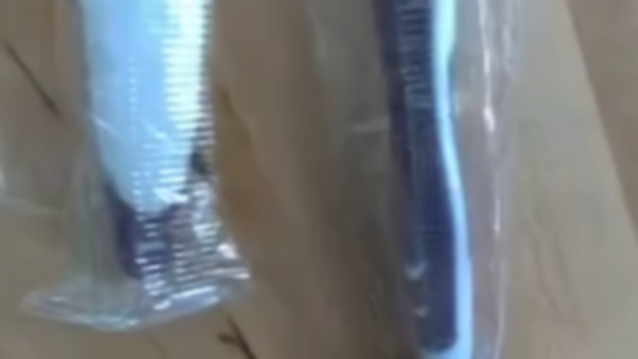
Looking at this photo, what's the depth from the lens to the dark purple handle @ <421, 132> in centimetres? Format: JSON {"estimate_cm": 7.9}
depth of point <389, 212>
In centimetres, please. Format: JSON {"estimate_cm": 8.3}
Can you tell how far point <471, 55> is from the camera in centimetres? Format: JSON {"estimate_cm": 8.0}
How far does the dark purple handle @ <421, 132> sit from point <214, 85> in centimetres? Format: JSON {"estimate_cm": 2.3}
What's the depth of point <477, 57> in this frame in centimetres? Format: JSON {"estimate_cm": 8.1}
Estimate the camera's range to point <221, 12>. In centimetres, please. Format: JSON {"estimate_cm": 7.9}
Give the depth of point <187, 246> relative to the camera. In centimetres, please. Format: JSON {"estimate_cm": 8.3}
